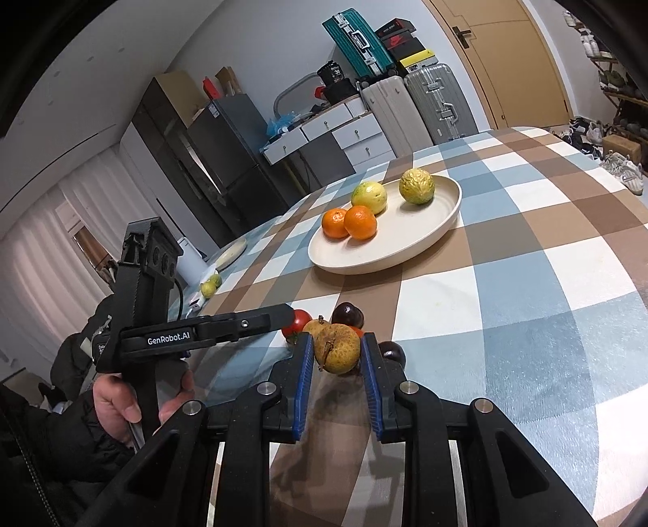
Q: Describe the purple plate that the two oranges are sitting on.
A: The plate holding the oranges is white, not purple.
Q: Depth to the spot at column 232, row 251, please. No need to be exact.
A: Looks like 44 inches.
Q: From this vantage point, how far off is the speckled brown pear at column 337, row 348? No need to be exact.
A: I'd estimate 5 inches.
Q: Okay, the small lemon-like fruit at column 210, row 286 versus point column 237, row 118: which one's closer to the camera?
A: I'd say the small lemon-like fruit at column 210, row 286.
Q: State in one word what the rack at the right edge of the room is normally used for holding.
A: Shoes
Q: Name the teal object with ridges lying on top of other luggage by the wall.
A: A suitcase
